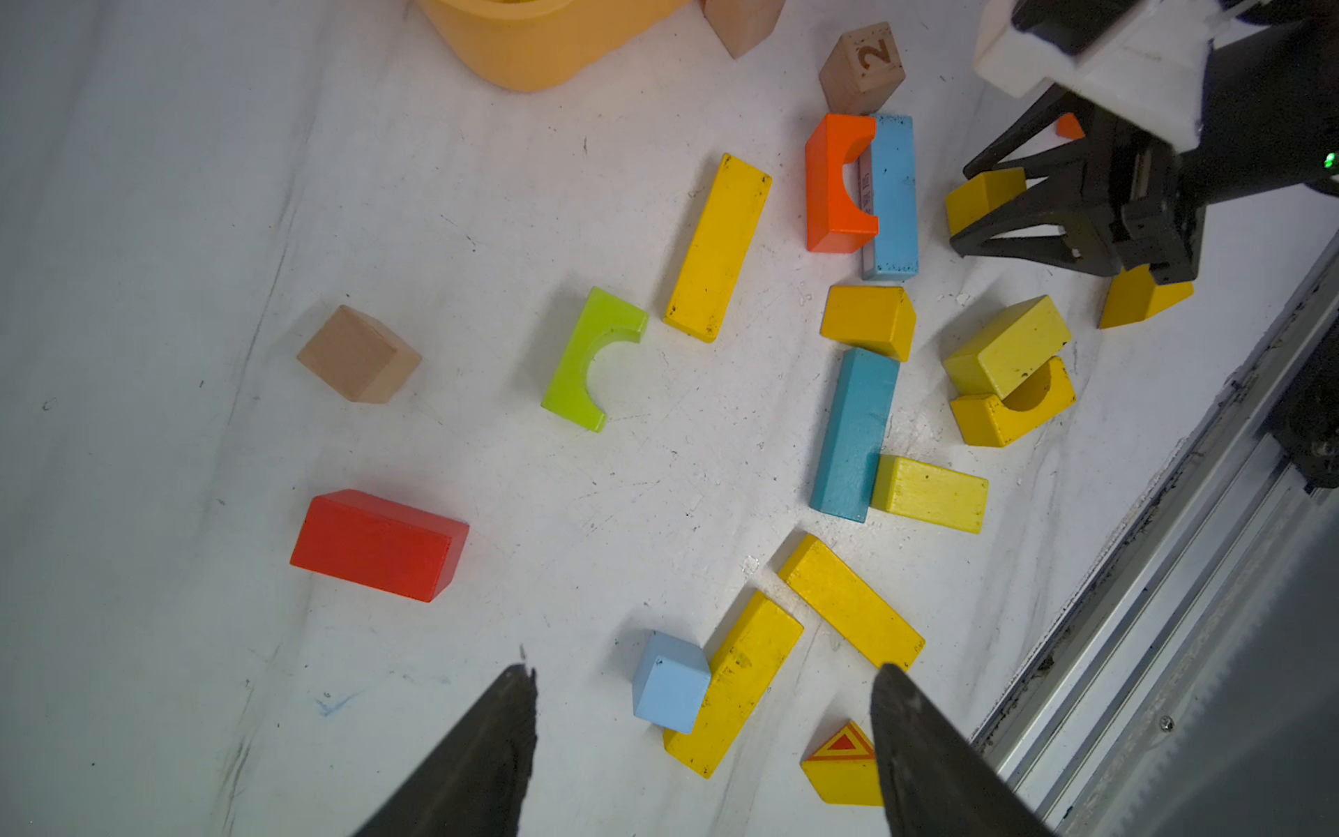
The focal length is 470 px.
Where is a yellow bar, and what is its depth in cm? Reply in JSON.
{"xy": [741, 187], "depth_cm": 25.3}
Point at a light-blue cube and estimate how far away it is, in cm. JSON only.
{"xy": [671, 681], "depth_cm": 23.0}
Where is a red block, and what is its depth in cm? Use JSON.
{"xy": [369, 542], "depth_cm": 20.5}
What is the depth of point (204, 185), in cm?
21.9
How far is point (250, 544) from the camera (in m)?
0.22
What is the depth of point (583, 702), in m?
0.25
